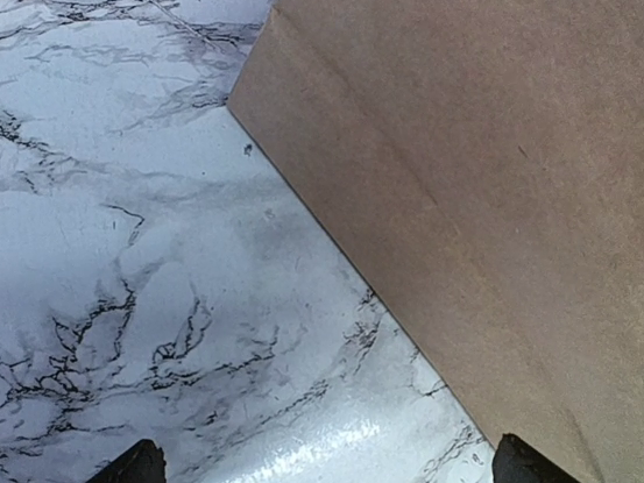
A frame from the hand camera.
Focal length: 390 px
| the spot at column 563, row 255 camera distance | 8.9 cm. |
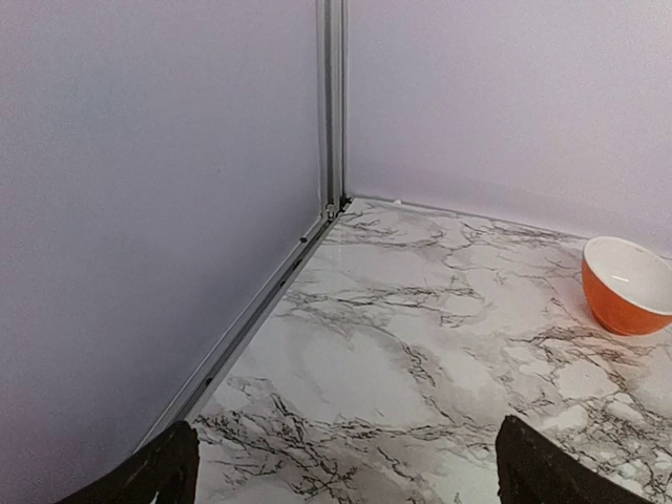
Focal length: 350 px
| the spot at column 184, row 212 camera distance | 25.2 cm. |
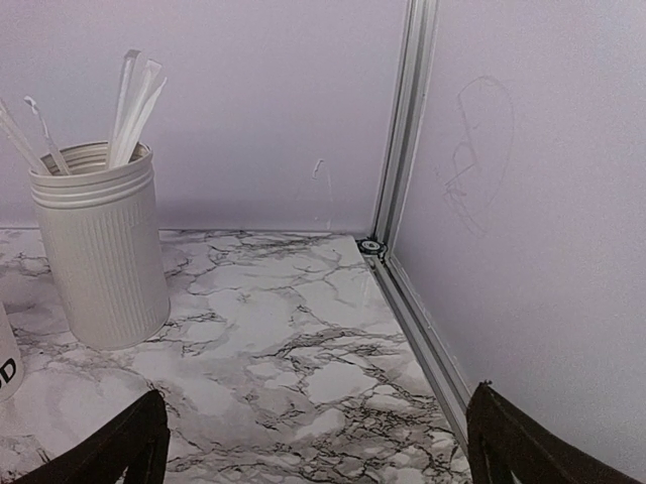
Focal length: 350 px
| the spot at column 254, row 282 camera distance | 37.1 cm. |
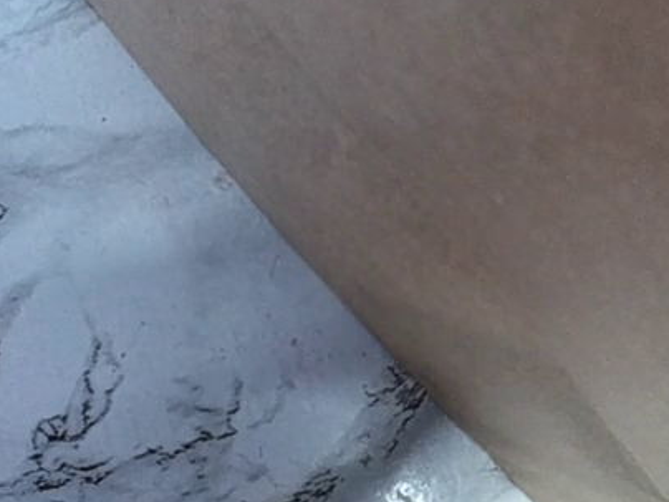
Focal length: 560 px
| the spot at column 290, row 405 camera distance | 12.2 cm. |
